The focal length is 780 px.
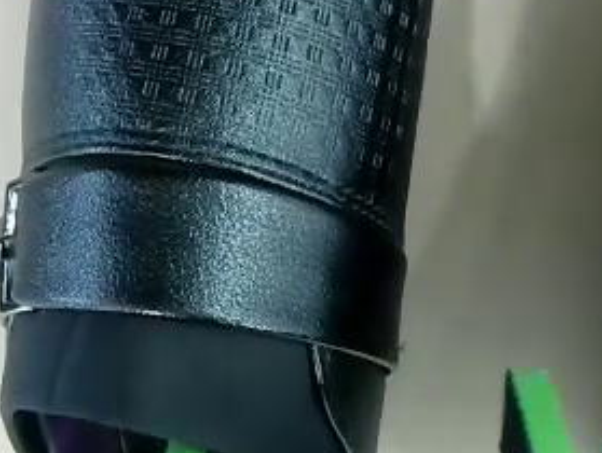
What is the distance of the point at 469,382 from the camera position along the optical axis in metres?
0.219

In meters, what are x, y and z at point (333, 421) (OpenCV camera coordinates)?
(0.005, 0.030, 0.117)

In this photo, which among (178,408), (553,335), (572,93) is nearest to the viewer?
(178,408)

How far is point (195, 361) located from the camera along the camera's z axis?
11.0 cm

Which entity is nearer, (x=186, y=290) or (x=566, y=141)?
(x=186, y=290)

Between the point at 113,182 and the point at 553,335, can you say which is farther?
the point at 553,335

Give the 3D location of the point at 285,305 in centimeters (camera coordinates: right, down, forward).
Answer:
(-0.2, 1.1, 11.3)

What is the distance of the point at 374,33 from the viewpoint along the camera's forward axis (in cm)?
13.1

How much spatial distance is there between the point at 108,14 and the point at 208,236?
4.2 cm

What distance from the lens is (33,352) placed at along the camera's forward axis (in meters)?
0.116

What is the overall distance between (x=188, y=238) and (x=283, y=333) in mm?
19

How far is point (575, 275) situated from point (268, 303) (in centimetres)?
11.5

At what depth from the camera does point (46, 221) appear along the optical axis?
0.120 meters

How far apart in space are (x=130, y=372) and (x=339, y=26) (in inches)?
2.54

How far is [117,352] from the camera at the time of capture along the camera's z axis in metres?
0.110

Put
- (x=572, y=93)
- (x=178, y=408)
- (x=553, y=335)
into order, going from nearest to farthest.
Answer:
(x=178, y=408) → (x=572, y=93) → (x=553, y=335)

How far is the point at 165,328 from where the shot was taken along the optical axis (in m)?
0.110

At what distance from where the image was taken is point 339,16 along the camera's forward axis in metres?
0.127

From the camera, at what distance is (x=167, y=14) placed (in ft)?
0.401

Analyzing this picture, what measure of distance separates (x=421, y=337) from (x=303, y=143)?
10.6 cm

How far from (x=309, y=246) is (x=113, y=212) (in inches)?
1.18

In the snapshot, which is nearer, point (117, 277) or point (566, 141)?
point (117, 277)

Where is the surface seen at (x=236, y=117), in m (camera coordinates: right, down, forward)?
(-0.010, -0.017, 0.122)
